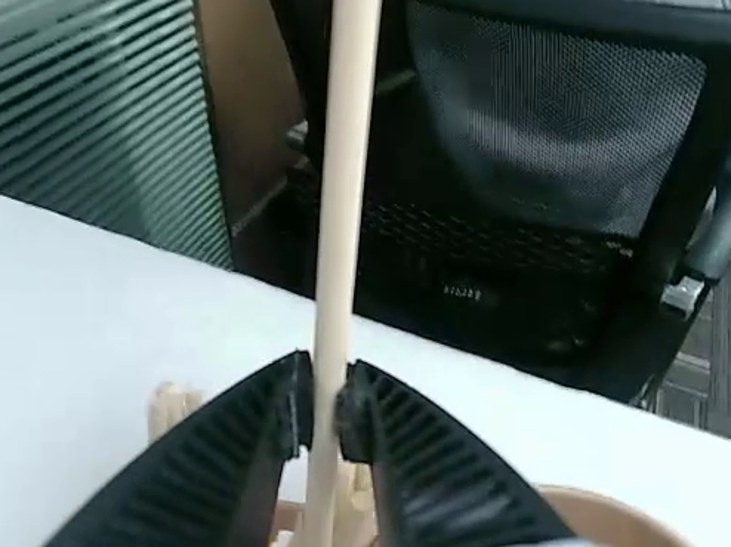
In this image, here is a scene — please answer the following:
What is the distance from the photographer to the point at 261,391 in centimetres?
11.9

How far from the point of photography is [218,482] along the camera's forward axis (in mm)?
96

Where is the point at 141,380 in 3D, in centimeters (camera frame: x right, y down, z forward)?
(-14.3, 6.9, 42.6)

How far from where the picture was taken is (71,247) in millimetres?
504

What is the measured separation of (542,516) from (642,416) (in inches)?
14.08

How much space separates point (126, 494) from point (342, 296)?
0.177 ft

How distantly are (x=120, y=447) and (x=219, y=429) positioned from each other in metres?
0.32

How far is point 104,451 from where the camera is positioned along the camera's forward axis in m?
0.39

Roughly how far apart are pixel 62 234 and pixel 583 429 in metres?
0.40

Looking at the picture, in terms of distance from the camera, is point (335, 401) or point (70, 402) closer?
point (335, 401)

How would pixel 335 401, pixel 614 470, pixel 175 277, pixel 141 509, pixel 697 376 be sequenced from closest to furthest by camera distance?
pixel 141 509 → pixel 335 401 → pixel 614 470 → pixel 175 277 → pixel 697 376

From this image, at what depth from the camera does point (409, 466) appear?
3.98 inches

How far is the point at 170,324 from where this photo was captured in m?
0.46

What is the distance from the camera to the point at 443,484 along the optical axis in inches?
3.84

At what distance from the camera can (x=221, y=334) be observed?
0.45 meters

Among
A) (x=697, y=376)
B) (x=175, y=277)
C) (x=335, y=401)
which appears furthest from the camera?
(x=697, y=376)

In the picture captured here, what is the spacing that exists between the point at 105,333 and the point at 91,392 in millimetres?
49

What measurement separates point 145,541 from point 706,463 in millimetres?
387

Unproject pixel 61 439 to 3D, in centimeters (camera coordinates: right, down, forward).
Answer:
(-17.8, 9.7, 38.9)

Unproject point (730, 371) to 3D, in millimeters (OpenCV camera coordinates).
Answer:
(773, 209, 1464)

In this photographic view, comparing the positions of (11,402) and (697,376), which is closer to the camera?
(11,402)

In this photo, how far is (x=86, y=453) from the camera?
0.38 meters
